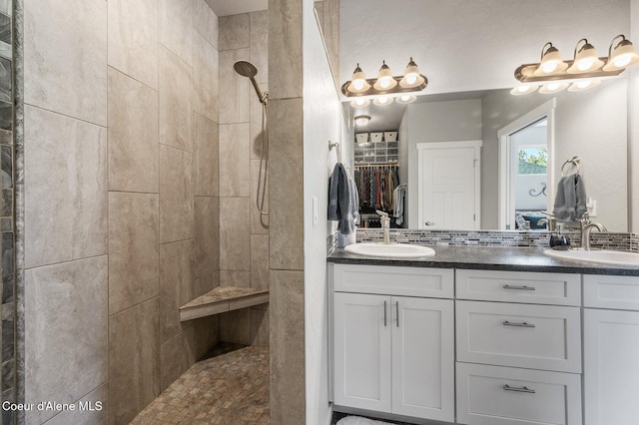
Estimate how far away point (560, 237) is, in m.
1.782
